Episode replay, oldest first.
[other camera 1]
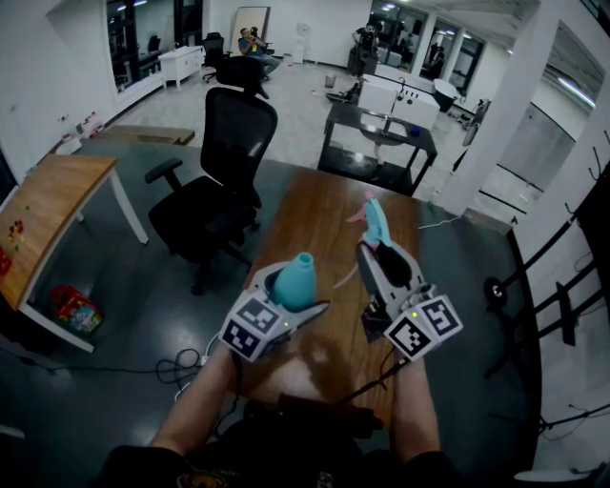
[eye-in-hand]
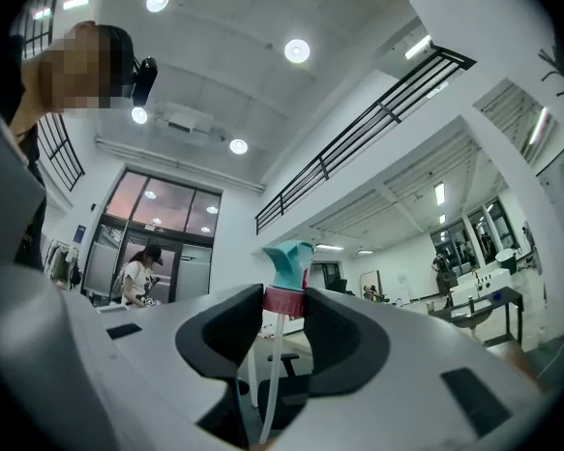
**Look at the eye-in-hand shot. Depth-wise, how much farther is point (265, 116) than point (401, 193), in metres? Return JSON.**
{"answer_m": 0.98}

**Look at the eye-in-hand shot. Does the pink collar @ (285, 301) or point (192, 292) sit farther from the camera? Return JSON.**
{"answer": "point (192, 292)"}

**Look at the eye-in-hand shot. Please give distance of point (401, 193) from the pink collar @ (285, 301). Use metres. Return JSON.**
{"answer_m": 2.96}

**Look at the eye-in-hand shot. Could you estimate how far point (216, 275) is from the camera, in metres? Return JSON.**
{"answer_m": 3.36}

